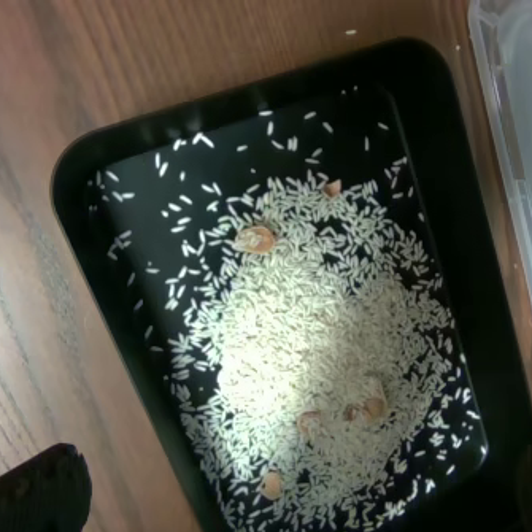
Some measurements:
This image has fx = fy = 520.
sideways move to the rice-strewn black tray @ (x=378, y=94): 4.3 cm right
TCP advance needed to reach the rice-strewn black tray @ (x=378, y=94): 22.4 cm
up/down move to align with the rice-strewn black tray @ (x=378, y=94) (tool frame): 4.3 cm up
